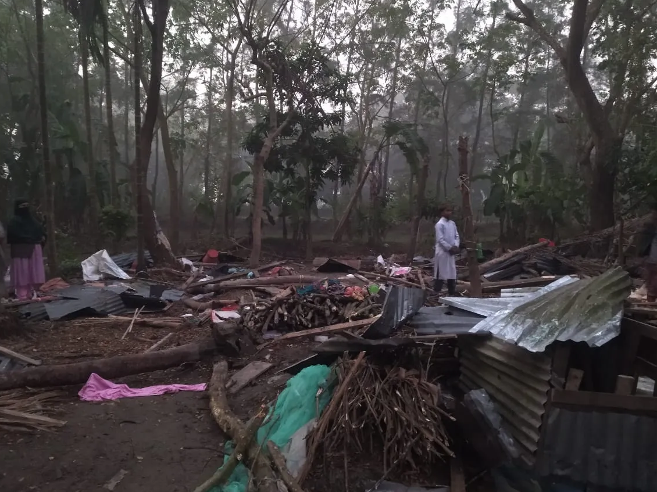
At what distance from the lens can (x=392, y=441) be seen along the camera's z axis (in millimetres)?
3980

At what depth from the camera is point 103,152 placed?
3039 cm

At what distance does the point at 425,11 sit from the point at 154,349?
53.3ft

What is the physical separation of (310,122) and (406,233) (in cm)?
1227

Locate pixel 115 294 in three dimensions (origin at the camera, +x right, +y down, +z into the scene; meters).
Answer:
(-3.40, 0.77, 8.43)

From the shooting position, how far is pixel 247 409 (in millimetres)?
4902

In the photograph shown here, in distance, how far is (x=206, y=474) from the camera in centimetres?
396

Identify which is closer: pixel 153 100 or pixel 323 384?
pixel 323 384

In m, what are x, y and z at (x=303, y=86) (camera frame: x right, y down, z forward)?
(-0.64, -4.02, 13.56)

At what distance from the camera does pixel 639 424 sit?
370cm

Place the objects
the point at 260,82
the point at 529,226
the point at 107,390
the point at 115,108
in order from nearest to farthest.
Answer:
1. the point at 107,390
2. the point at 260,82
3. the point at 529,226
4. the point at 115,108

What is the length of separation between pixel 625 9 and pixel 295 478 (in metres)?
15.2

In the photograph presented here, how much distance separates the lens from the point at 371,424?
4.17 meters

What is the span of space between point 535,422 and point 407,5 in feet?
54.1

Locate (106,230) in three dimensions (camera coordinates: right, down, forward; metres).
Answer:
(-5.88, -0.40, 13.98)

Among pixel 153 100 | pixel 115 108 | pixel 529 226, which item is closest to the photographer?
pixel 153 100

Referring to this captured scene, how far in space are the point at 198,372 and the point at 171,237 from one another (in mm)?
11118

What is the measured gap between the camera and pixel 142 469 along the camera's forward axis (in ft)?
13.1

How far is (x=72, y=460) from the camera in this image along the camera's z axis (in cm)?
399

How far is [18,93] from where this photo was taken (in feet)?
69.5

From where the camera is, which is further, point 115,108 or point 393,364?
point 115,108

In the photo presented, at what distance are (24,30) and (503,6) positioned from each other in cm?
1758

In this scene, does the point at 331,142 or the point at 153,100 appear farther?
the point at 331,142
